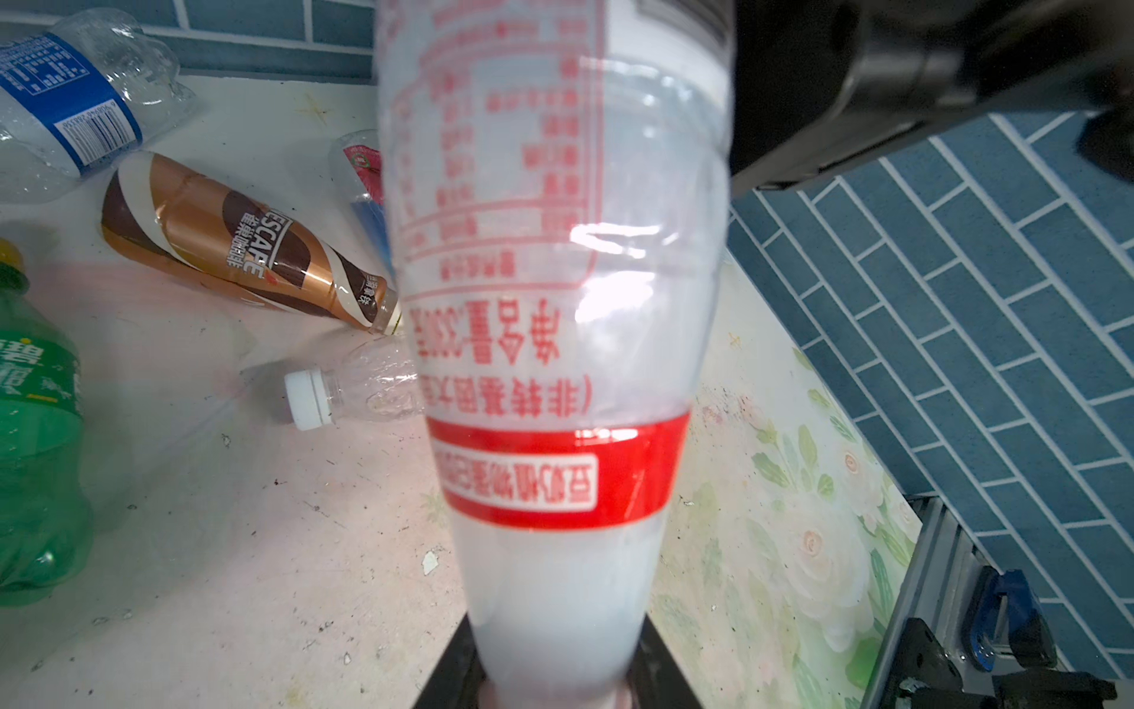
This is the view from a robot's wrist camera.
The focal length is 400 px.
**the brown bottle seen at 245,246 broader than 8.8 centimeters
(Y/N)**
N

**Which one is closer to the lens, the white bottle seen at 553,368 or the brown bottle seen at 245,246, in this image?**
The white bottle

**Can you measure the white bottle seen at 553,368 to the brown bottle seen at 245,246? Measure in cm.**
26.0 centimeters

